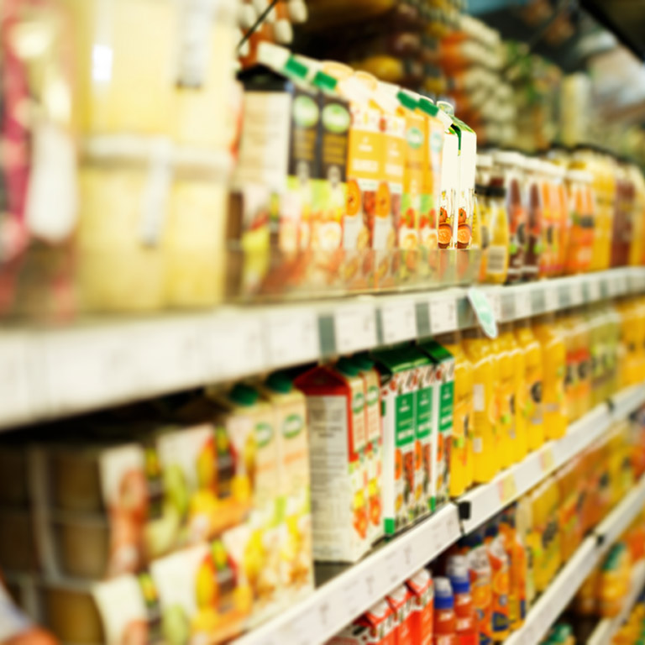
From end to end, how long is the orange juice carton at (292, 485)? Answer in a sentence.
The estimate for the length of the orange juice carton at (292, 485) is 0.8 ft.
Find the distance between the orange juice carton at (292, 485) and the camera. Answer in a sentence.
The camera sees the orange juice carton at (292, 485) at a depth of 4.4 ft.
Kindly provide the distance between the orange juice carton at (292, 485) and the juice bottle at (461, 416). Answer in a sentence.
Between the orange juice carton at (292, 485) and the juice bottle at (461, 416), the distance is 1.7 ft.
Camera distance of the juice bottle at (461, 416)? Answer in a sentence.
In camera coordinates, the juice bottle at (461, 416) has a depth of 5.9 ft.
